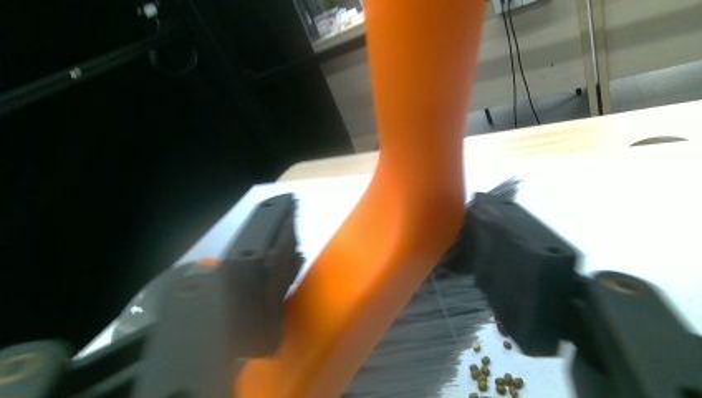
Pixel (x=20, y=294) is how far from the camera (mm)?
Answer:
871 mm.
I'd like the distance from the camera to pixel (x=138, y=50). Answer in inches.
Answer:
44.7 in.
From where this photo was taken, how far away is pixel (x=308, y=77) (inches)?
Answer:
50.4 in.
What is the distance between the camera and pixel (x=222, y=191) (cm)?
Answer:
129.6 cm.
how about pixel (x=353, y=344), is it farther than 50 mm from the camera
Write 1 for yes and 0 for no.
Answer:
1
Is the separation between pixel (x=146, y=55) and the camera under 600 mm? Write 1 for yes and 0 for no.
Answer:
0
